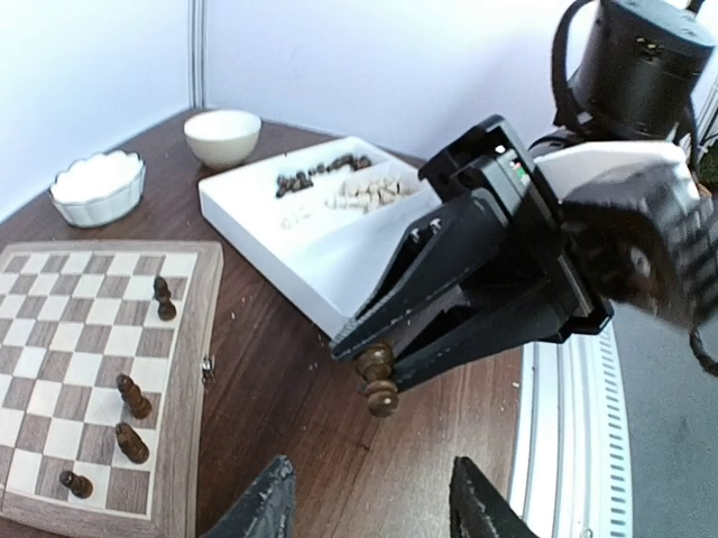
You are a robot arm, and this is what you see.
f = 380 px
Does the ray from the fingers go within 0.03m of the white tray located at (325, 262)? Format: JSON
=> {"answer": false}
how much do we shift the wrist sideways to center the fingers on the board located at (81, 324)
Use m. Round it. Format: JSON Use signs: + is right.
=> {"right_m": -0.25}
What is the forward (approach-axis) distance from the jaw tips to the white tray in m? Round it. Format: JSON
=> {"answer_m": 0.31}
